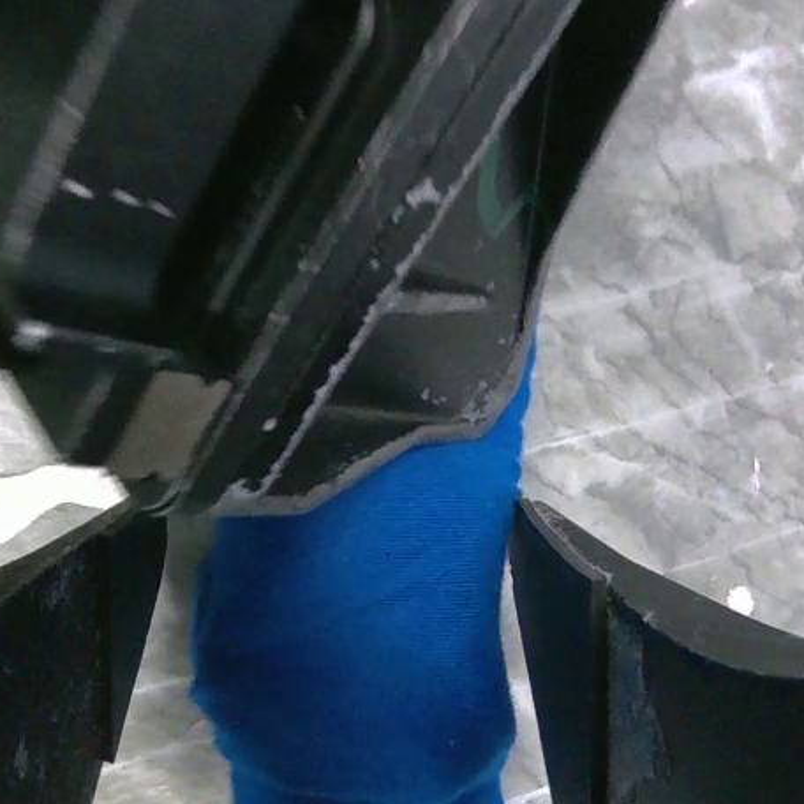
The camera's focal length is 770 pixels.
What distance is the blue cloth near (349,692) from the robot's fingertips?
1) 2.3 inches
2) 1.5 inches
3) 3.5 inches
4) 5.2 inches
Answer: 2) 1.5 inches
